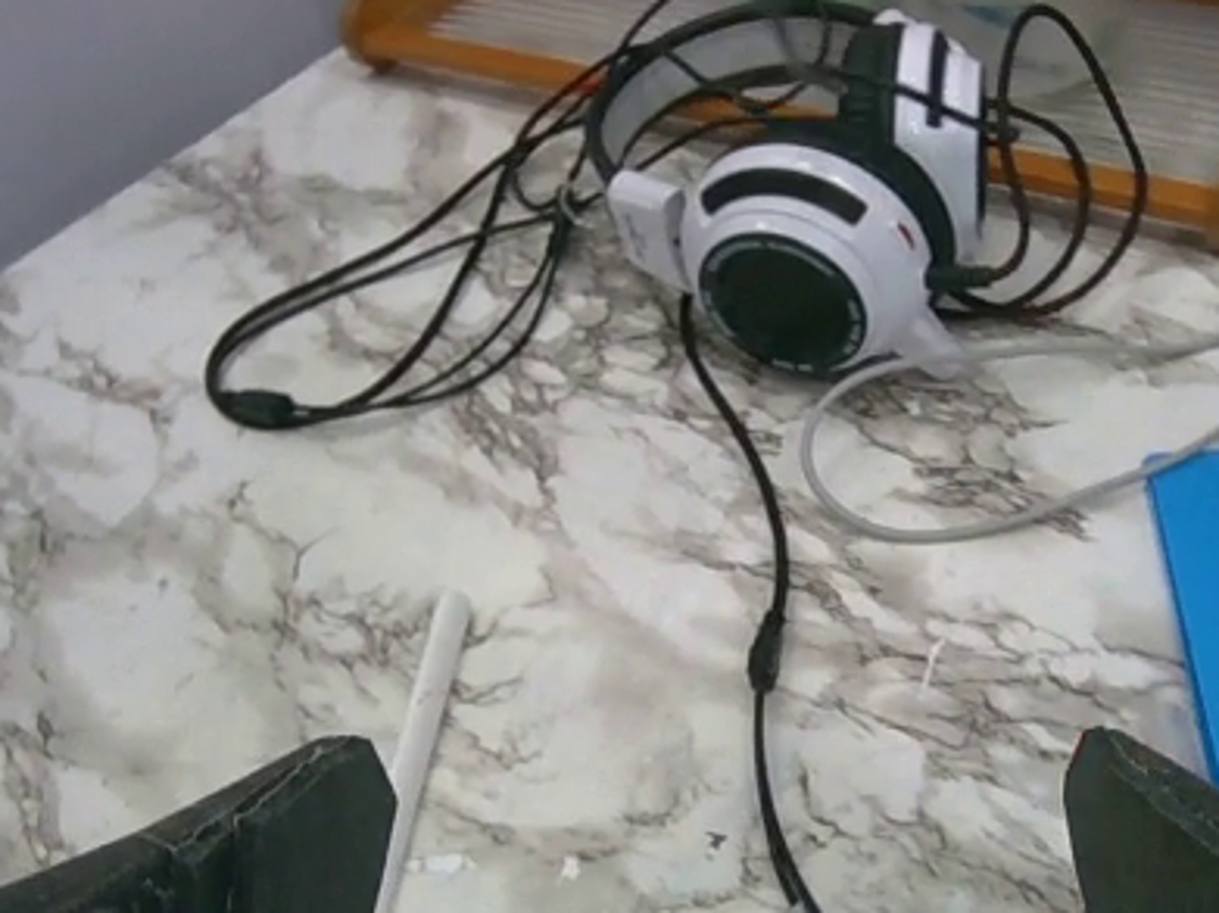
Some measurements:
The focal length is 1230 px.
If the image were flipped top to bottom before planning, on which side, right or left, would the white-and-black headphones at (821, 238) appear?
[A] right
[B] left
A
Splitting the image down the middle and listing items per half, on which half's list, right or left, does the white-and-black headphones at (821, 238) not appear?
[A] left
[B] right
A
